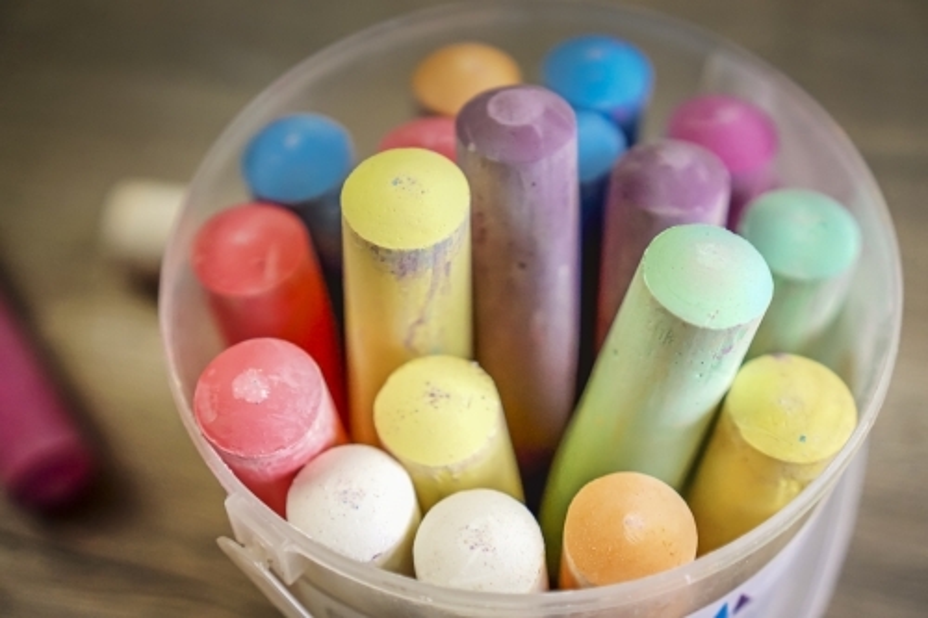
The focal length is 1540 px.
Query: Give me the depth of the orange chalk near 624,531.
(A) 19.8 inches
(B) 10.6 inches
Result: (B) 10.6 inches
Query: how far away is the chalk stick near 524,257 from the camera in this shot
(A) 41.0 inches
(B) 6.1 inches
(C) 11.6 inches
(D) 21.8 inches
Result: (C) 11.6 inches
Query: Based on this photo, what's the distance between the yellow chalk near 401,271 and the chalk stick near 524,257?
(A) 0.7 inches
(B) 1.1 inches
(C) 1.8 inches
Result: (B) 1.1 inches
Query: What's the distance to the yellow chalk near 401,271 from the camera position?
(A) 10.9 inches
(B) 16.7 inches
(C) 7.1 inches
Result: (A) 10.9 inches
